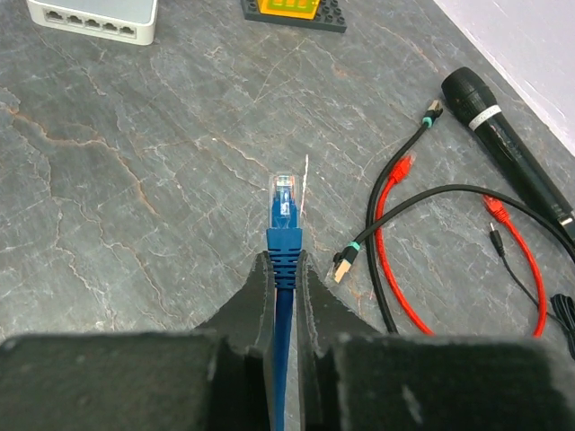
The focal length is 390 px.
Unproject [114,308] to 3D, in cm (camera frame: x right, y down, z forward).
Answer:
(-11.4, 6.1, 25.5)

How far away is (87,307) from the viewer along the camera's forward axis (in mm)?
251

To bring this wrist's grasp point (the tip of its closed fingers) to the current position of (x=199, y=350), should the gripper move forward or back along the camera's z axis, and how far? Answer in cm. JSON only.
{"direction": "back", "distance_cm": 11.6}

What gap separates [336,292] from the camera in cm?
30.9

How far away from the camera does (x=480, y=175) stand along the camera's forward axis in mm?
431

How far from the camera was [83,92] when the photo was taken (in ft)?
1.073

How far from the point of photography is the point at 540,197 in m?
0.410

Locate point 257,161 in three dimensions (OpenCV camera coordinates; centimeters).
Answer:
(-2.7, -4.8, 34.7)

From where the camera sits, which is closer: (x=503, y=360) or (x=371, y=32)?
(x=503, y=360)

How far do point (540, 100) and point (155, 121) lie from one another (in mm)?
512

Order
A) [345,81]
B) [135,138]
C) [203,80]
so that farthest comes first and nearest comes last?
1. [345,81]
2. [203,80]
3. [135,138]

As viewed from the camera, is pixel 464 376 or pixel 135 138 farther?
pixel 135 138

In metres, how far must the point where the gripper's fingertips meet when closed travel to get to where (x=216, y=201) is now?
0.178

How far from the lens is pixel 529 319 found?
0.355 meters

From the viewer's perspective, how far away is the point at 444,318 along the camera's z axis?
0.328 metres

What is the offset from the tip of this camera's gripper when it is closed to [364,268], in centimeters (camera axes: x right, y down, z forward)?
(6.4, 2.8, 17.8)

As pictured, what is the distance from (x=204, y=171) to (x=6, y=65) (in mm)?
182

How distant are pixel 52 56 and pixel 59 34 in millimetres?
28

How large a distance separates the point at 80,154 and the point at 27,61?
0.341ft

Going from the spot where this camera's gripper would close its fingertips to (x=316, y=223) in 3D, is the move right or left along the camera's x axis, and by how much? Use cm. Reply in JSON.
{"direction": "right", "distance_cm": 2.5}

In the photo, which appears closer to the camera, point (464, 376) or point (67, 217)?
point (464, 376)

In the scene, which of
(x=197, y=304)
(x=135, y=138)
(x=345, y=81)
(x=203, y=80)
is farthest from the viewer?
(x=345, y=81)

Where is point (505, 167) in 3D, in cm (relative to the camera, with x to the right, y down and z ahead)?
(24.5, -5.4, 43.0)

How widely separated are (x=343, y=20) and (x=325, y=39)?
0.132 feet

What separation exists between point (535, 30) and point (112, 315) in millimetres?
598

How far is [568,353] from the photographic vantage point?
349 mm

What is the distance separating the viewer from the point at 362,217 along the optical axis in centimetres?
35.3
